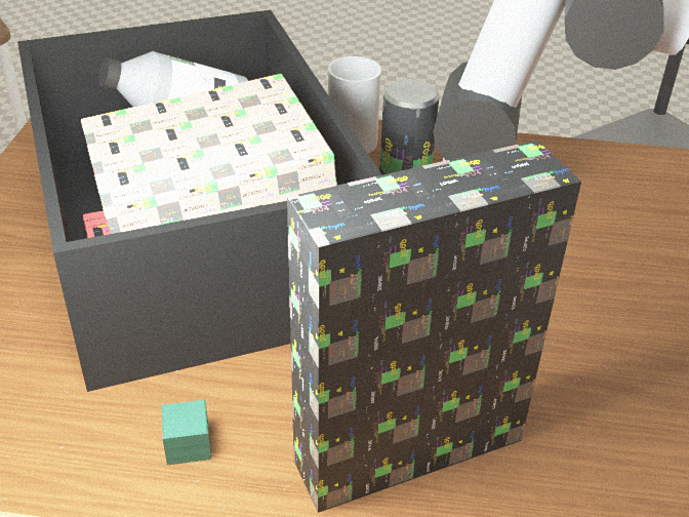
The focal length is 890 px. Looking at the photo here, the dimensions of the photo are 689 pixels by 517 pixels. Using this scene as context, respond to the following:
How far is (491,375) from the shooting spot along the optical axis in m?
0.728

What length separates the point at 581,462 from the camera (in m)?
0.795

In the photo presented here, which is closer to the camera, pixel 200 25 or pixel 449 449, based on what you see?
pixel 449 449

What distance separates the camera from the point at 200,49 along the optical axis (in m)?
1.095

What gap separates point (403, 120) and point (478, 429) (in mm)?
417

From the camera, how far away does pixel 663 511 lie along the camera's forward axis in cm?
75.6

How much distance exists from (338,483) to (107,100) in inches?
23.44

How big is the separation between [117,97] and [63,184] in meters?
0.125

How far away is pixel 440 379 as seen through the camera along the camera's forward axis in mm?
702

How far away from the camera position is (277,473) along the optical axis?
779mm

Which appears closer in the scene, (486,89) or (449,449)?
(449,449)

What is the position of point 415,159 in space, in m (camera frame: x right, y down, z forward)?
(0.086, -0.120, 1.079)

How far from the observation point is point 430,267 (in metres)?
0.617

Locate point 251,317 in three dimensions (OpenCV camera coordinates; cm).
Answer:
(-8.9, 5.7, 85.9)

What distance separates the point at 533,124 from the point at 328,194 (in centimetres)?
236.5

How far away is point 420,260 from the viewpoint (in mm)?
609

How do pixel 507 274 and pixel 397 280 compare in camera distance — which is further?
pixel 507 274
